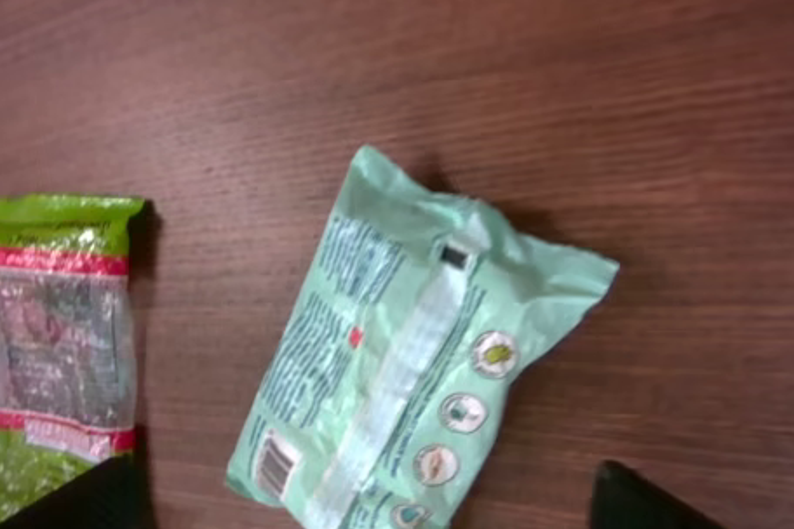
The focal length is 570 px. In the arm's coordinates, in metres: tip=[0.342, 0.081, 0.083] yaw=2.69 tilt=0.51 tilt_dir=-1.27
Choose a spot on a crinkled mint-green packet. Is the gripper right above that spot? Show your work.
Crinkled mint-green packet: at (444, 298)
Going straight down, the gripper lands at: (447, 395)
Offset right in the image ≈ -0.001 m
Offset up in the image ≈ 0.026 m
Image right, in the arm's axes = (cos(yaw), sin(yaw)) = (cos(2.69), sin(2.69)) = (-0.900, 0.436)
Image up, in the arm's axes = (-sin(yaw), cos(yaw)) = (-0.436, -0.900)
Move = offset right × image right + offset up × image up = -0.001 × (-0.900, 0.436) + 0.026 × (-0.436, -0.900) = (-0.010, -0.024) m
Goal = tip + move = (0.342, 0.081) + (-0.010, -0.024) = (0.332, 0.057) m
Length of the move = √((-0.010)² + (-0.024)²) = 0.026 m
Lined up (within 0.02 m)? 0.026 ≥ 0.02, so no
